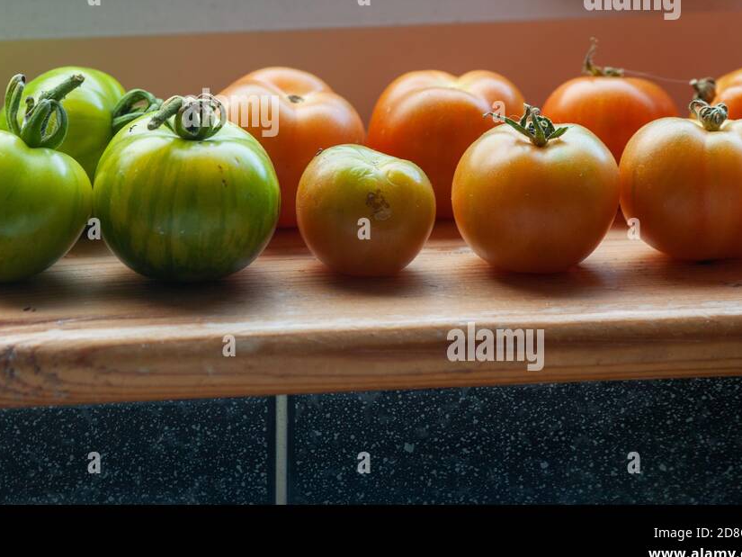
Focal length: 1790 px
width (the green tomato at (184, 200)): 64 millimeters.
depth to the green tomato at (184, 200): 609 millimeters.
sensor-to-orange tomato at (706, 184) distance: 636 millimeters.
